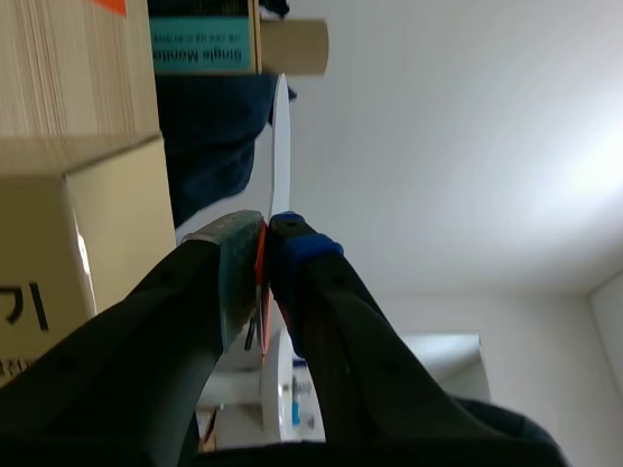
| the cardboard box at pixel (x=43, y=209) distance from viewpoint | 15.0 centimetres. |
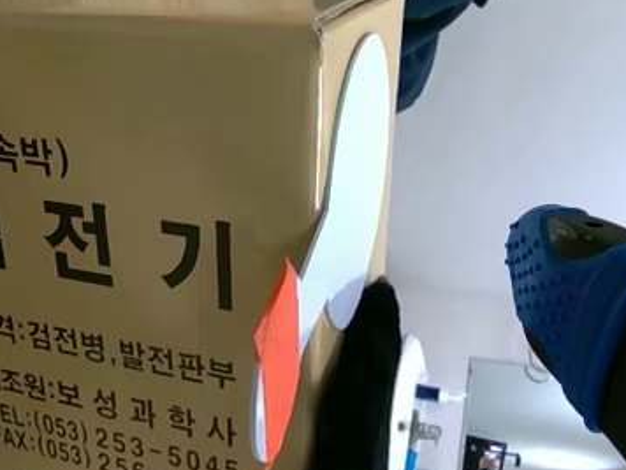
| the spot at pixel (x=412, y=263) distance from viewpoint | 245.2 centimetres. |
